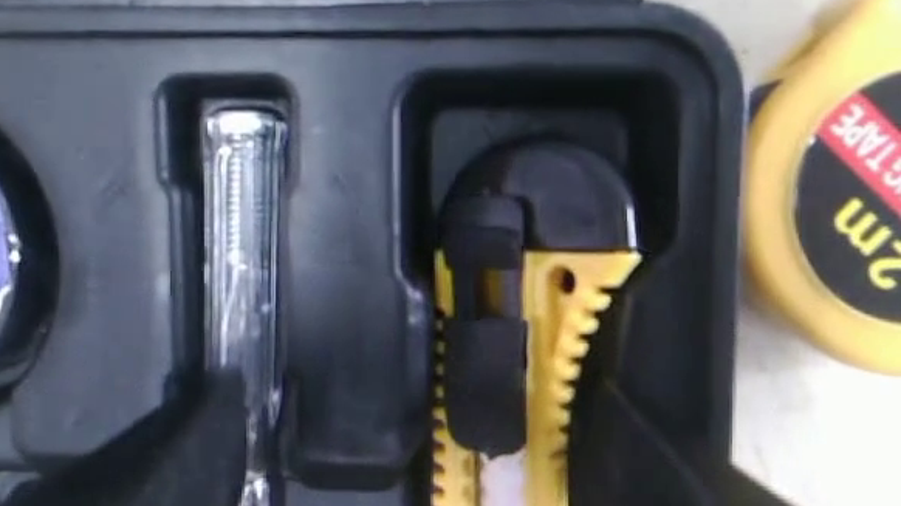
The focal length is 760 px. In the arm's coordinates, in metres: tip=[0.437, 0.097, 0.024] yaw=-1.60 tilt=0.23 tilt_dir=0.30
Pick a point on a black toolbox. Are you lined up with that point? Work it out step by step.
Black toolbox: at (424, 31)
Going straight down, the gripper lands at: (416, 434)
Gap right in the picture ≈ 0.000 m
Gap up in the picture ≈ 0.065 m
Picture right, in the arm's axes = (cos(yaw), sin(yaw)) = (cos(-1.60), sin(-1.60)) = (-0.029, -1.000)
Picture up, in the arm's axes = (-sin(yaw), cos(yaw)) = (1.000, -0.029)
Move = gap right × picture right + gap up × picture up = 0.000 × (-0.029, -1.000) + 0.065 × (1.000, -0.029) = (0.065, -0.002) m
Target = tip + move = (0.437, 0.097) + (0.065, -0.002) = (0.502, 0.095) m
Distance to move = √(0.065² + (-0.002)²) = 0.065 m
Lined up (within 0.02 m)? 0.065 ≥ 0.02, so no
